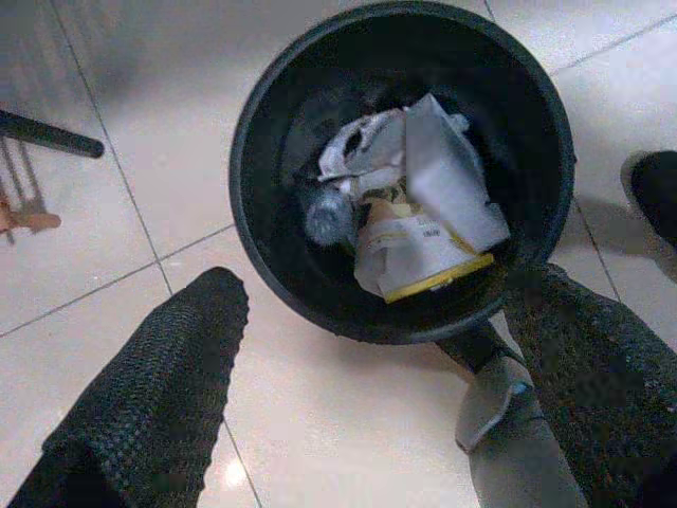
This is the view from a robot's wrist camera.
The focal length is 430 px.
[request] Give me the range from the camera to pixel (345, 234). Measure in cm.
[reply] It's 44.5 cm away.
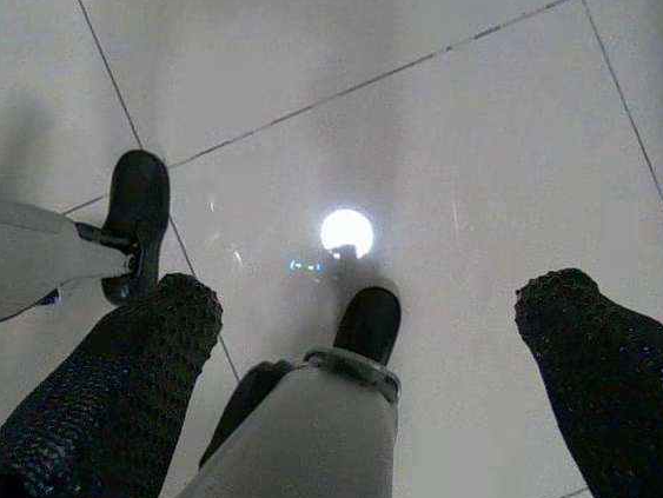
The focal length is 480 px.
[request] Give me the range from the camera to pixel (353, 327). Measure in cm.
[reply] It's 54.2 cm away.
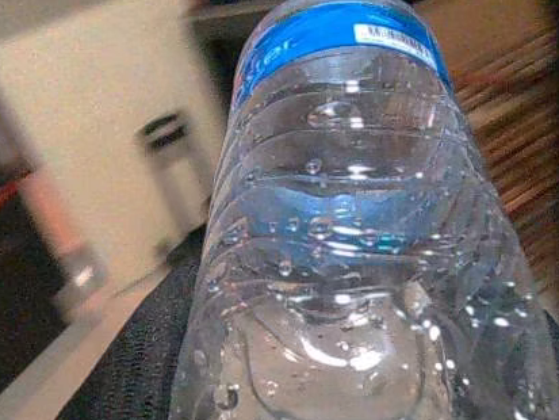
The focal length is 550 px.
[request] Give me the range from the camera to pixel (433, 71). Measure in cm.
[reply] It's 11.7 cm away.
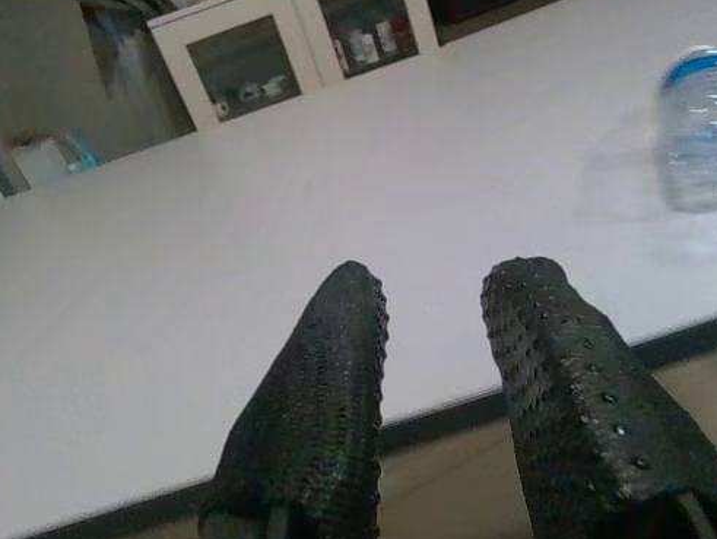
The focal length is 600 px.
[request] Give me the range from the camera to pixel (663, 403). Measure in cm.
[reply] It's 6.3 cm away.
